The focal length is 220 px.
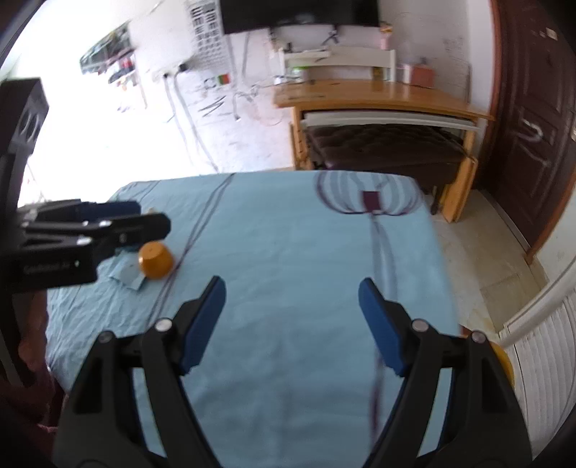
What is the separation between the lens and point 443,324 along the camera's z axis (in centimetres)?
13.8

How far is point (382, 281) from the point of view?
17.9 centimetres

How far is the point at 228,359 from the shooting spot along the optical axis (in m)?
0.142

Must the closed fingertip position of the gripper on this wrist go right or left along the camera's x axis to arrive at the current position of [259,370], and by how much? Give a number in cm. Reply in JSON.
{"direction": "left", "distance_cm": 2.5}

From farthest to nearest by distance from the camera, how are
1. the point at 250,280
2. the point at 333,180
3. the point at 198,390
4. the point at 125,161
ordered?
the point at 125,161 > the point at 333,180 > the point at 250,280 > the point at 198,390

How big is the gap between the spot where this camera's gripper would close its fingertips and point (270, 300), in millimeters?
59

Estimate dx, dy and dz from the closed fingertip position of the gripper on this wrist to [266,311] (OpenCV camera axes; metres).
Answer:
(-0.021, 0.032, 0.042)

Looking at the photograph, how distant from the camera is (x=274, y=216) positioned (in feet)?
0.833

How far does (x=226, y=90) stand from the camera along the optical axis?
4.005 feet

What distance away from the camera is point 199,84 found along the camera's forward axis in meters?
1.168

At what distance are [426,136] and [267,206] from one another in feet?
3.872

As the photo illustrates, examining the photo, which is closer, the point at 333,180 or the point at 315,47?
the point at 333,180

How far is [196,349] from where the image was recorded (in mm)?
69

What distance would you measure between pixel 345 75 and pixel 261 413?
5.213 ft

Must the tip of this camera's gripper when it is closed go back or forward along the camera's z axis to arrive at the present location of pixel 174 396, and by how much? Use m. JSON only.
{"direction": "back", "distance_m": 0.089}

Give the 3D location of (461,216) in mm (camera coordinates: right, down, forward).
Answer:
(1182, -76, 1214)

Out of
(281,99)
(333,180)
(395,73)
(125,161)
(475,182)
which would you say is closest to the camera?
(333,180)

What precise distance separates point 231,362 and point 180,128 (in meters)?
1.664

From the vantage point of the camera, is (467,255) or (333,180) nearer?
(333,180)

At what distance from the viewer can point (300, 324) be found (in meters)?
0.161

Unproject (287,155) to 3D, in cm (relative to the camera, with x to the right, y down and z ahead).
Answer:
(-3.2, -52.7, 158.0)

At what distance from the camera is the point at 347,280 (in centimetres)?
18.4

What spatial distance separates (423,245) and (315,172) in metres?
0.180

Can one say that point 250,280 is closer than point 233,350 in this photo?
No

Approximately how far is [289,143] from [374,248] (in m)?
1.443

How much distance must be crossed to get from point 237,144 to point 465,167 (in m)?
1.507

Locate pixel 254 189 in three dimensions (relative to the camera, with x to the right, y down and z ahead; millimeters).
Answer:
(-50, -51, 295)
